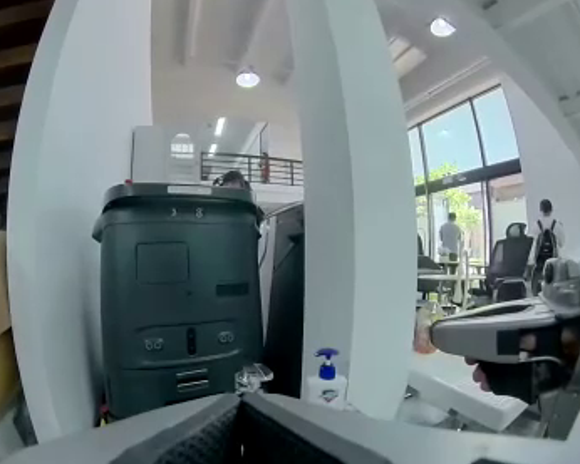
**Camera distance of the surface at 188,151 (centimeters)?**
approx. 192.8 cm

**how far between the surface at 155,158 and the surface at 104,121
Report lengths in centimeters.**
approx. 79.8 cm

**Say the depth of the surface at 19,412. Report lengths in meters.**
approx. 0.468 m

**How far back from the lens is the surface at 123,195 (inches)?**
approx. 24.0 in

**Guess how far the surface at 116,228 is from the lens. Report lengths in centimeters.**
approx. 63.8 cm

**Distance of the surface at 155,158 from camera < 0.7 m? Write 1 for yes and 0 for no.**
0

